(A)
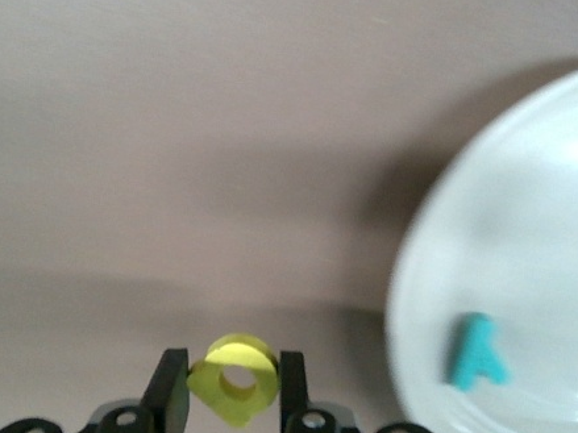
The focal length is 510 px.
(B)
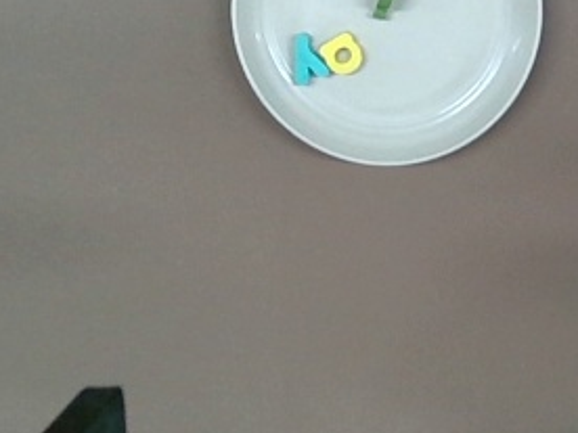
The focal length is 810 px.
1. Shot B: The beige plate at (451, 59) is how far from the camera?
About 0.527 m
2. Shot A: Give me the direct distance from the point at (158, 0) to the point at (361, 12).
About 0.077 m
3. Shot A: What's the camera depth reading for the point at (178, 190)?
About 0.209 m
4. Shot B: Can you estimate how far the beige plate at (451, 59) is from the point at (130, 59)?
About 0.217 m
